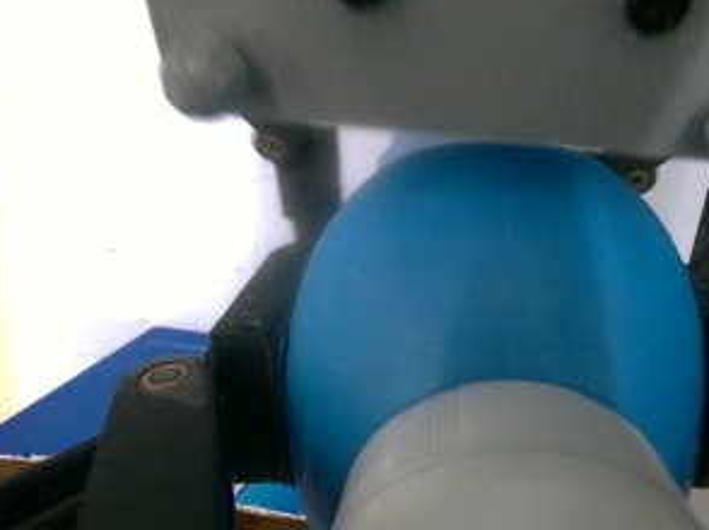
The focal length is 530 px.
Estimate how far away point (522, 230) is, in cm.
7.0
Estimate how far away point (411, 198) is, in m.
0.07
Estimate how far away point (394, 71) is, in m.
0.06
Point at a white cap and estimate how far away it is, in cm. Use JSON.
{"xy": [514, 463], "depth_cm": 4.9}
